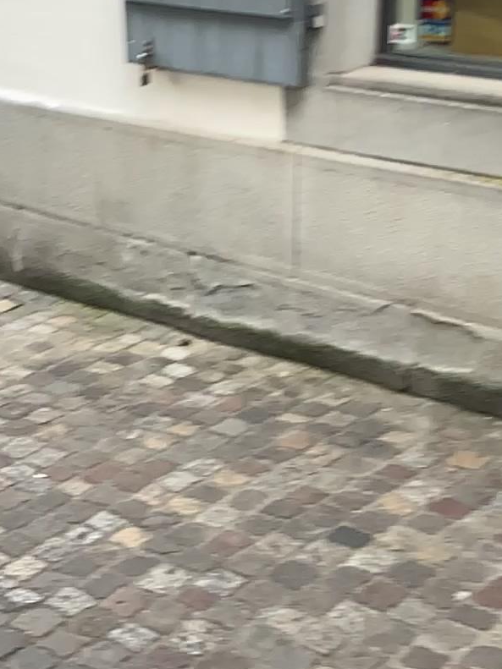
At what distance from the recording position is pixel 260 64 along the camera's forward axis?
153 inches

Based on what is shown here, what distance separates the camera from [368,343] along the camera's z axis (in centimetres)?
397

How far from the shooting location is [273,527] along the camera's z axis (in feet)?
10.5

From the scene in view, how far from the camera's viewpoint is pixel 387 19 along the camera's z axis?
13.4 feet

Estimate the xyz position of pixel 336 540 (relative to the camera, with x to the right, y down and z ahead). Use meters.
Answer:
(0.20, 0.48, 3.15)

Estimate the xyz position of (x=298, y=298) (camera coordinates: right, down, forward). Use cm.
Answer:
(14, -10, 407)

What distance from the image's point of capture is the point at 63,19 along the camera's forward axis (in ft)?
14.4

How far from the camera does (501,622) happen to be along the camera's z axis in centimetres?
281

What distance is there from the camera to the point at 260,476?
347 cm

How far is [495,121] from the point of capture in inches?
140

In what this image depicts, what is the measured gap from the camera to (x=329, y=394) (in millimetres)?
3972
